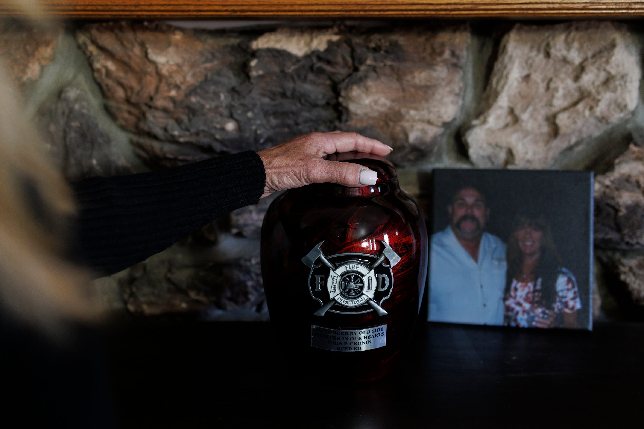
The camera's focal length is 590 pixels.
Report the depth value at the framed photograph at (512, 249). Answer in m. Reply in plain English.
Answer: From the lens, the framed photograph at (512, 249) is about 0.791 m away.
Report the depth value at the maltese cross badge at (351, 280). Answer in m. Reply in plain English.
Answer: From the lens, the maltese cross badge at (351, 280) is about 0.618 m away.
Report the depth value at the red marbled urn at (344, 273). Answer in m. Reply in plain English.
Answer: From the lens, the red marbled urn at (344, 273) is about 0.617 m away.
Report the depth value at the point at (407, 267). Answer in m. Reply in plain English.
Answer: From the lens, the point at (407, 267) is about 0.647 m away.
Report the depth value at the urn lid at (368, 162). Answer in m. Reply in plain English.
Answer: From the lens, the urn lid at (368, 162) is about 0.667 m away.
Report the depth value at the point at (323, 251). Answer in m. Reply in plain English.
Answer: From the lens, the point at (323, 251) is about 0.623 m away.
